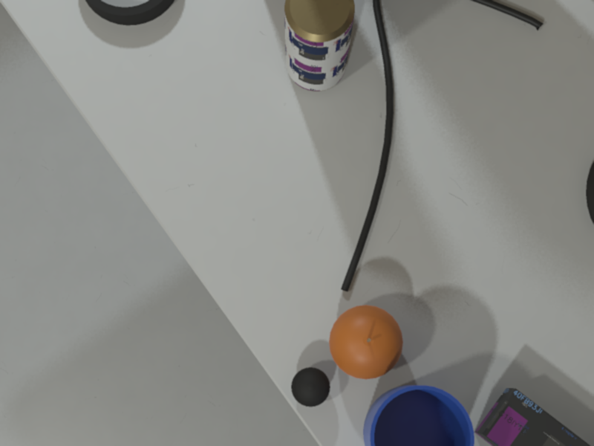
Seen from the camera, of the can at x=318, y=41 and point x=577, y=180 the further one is point x=577, y=180.
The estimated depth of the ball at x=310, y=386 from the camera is seven hundred ninety-seven millimetres.
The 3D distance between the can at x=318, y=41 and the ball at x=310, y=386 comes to two hundred seventy-three millimetres.
